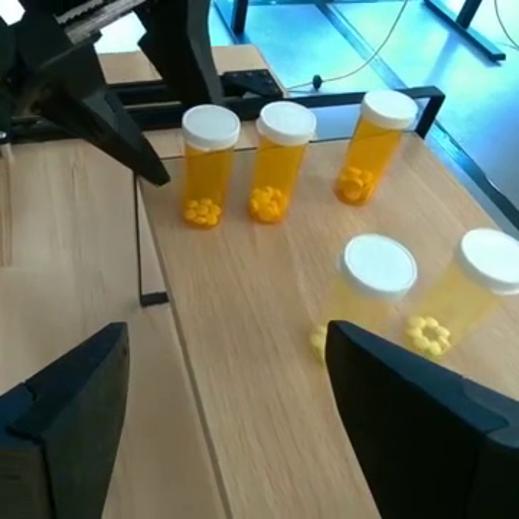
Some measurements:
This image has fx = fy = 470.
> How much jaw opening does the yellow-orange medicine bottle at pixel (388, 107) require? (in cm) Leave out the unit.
2.3
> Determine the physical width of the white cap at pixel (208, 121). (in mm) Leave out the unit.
26
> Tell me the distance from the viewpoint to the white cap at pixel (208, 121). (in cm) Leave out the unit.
21.6
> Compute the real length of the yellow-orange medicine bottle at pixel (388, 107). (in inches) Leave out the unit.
2.5
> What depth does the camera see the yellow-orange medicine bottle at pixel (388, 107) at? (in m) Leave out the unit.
0.231
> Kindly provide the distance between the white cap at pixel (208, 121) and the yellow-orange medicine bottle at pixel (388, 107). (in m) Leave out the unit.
0.092
